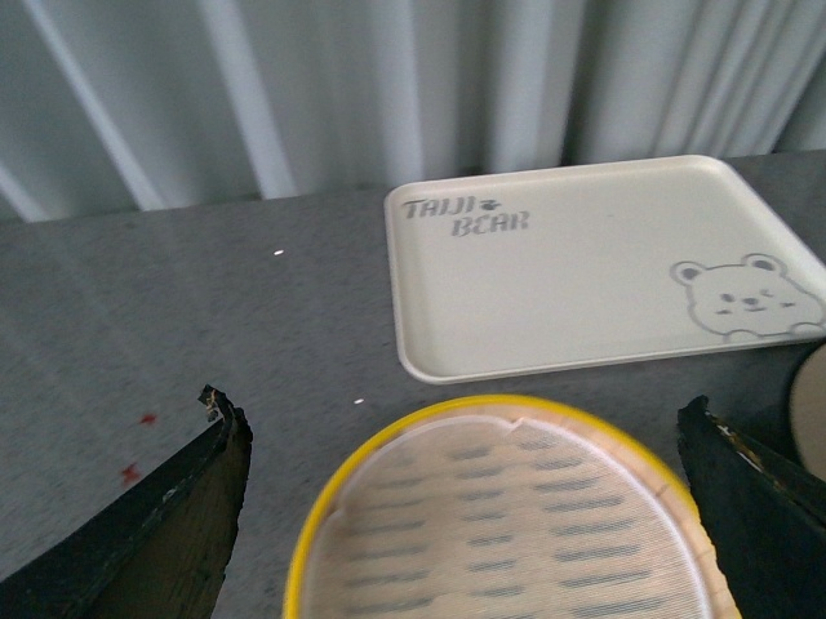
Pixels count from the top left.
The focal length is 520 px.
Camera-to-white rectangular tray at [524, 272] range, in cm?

approx. 50.2 cm

